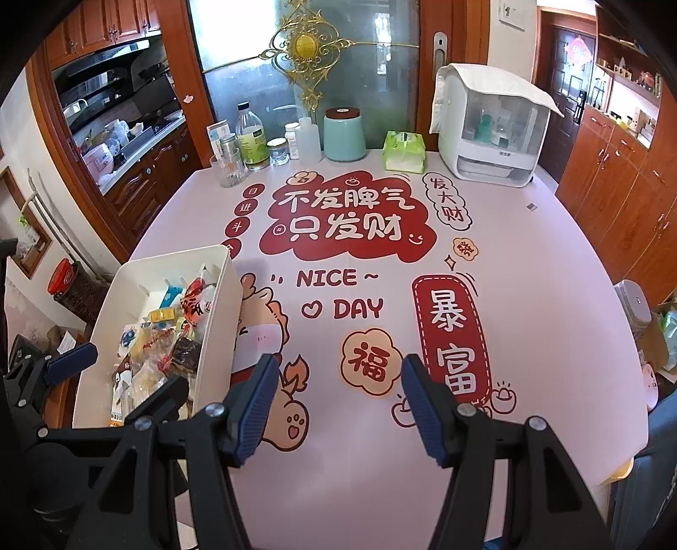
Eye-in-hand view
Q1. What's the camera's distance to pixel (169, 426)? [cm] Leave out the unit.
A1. 7.2

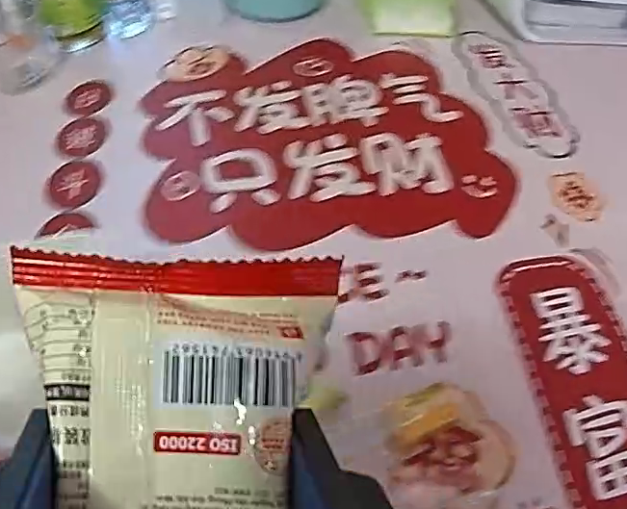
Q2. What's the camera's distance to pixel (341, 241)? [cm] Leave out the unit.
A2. 43.9

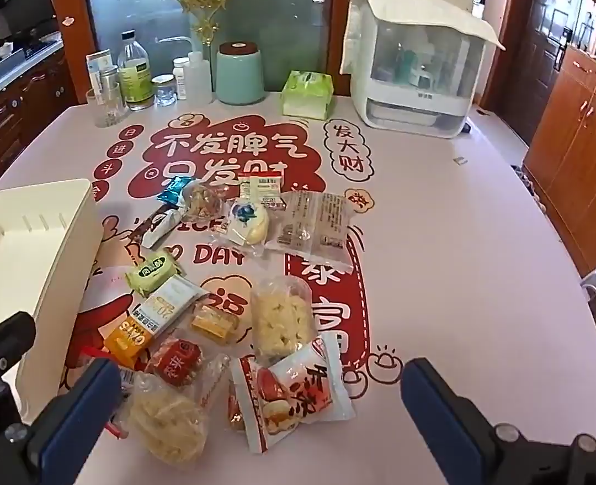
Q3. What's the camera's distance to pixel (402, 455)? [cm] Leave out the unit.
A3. 27.1

